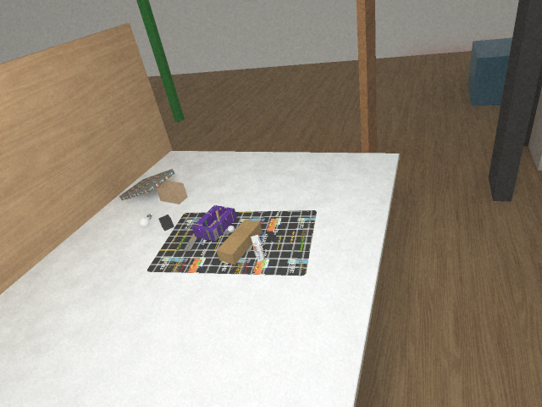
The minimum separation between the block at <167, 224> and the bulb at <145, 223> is 1.7 in.
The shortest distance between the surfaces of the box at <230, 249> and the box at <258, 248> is 1.0 in.
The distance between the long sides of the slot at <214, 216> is 1.4 in.
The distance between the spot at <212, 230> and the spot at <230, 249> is 4.7 in.
